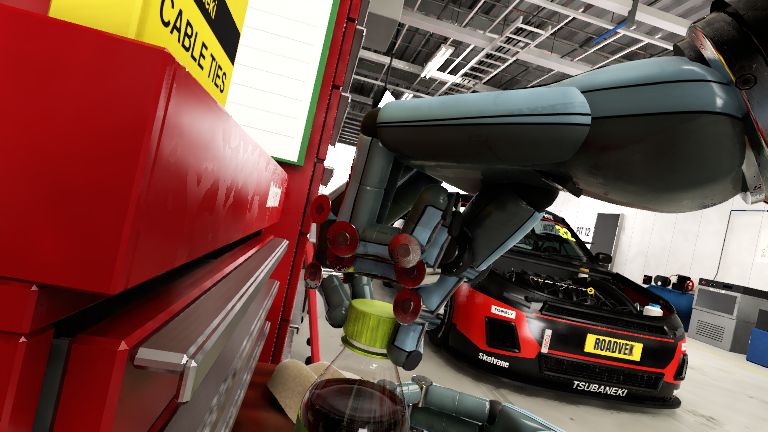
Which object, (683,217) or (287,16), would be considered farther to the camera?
(683,217)

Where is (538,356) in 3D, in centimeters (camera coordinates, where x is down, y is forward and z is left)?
(91.0, 261.3, -100.0)

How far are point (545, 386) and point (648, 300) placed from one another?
1.633m

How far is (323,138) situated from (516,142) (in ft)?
1.782

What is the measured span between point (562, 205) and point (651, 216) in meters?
3.768

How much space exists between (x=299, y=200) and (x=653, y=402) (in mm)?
3229

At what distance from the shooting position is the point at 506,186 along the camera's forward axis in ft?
0.577

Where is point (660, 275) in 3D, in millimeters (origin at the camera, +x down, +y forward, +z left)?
(1300, 8816, -6039)

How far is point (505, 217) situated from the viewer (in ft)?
0.574

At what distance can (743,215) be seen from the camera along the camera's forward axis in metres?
7.853

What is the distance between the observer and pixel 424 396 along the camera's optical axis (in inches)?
12.32

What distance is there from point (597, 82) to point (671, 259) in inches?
440.57

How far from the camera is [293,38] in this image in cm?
60.1

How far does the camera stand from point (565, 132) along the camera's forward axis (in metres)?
0.116

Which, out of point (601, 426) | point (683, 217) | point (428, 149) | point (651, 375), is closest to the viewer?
point (428, 149)

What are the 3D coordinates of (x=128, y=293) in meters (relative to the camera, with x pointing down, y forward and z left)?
(0.054, 0.279, 0.177)

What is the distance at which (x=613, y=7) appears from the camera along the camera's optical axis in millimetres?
4456

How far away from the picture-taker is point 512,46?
226.04 inches

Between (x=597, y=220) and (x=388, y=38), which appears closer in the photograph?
(x=388, y=38)

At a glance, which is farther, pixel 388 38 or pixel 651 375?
pixel 388 38

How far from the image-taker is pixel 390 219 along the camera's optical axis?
0.237 metres

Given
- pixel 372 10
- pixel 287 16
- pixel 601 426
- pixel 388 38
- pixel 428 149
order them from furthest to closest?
pixel 388 38 → pixel 372 10 → pixel 601 426 → pixel 287 16 → pixel 428 149

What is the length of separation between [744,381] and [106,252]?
6497 millimetres
